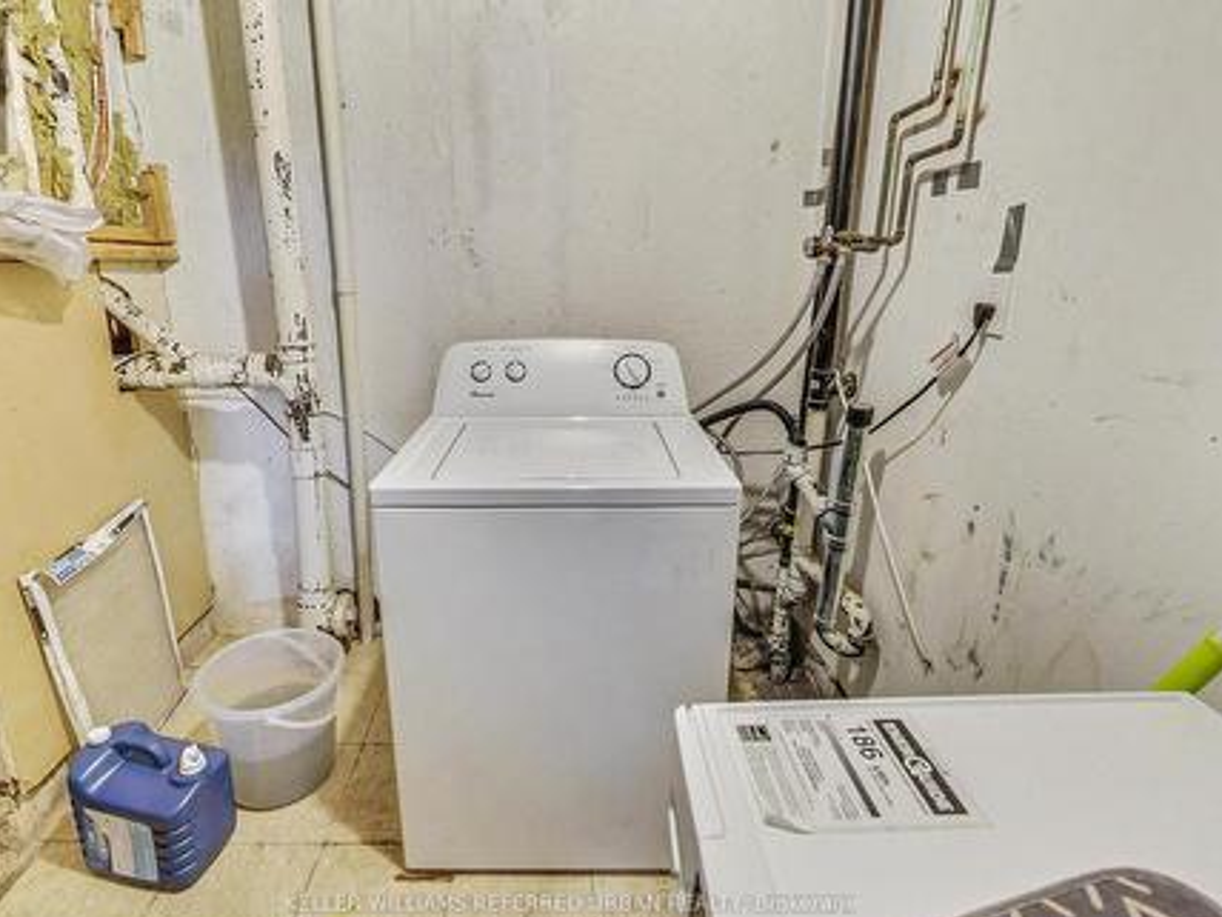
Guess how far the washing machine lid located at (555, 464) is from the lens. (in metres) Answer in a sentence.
The washing machine lid located at (555, 464) sits 1.4 m from the camera.
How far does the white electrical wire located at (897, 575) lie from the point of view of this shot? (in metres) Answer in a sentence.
The distance from the camera to the white electrical wire located at (897, 575) is 1.6 m.
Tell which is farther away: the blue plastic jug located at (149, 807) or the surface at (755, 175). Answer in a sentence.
Between the blue plastic jug located at (149, 807) and the surface at (755, 175), the more distant from the lens is the surface at (755, 175).
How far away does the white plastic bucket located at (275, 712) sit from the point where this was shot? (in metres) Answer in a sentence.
From the lens, the white plastic bucket located at (275, 712) is about 1.6 m away.
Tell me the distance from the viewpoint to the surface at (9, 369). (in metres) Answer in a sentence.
The distance between the lens and the surface at (9, 369) is 1.5 m.
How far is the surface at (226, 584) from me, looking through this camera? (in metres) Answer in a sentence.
Judging by eye, the surface at (226, 584) is 2.3 m from the camera.
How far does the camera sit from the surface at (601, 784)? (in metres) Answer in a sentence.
The image puts the surface at (601, 784) at a depth of 1.4 m.
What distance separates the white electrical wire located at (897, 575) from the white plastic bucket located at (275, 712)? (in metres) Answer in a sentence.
Going straight from the white electrical wire located at (897, 575) to the white plastic bucket located at (275, 712) covers 1.3 m.
